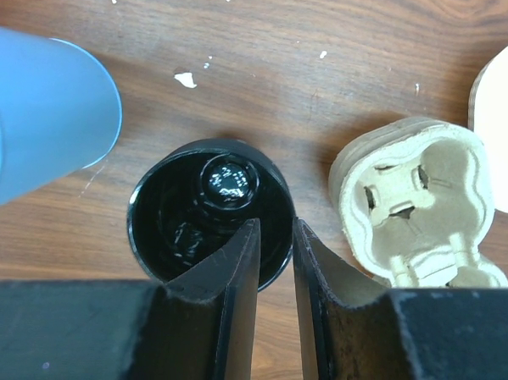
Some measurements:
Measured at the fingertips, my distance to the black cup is 93 mm.
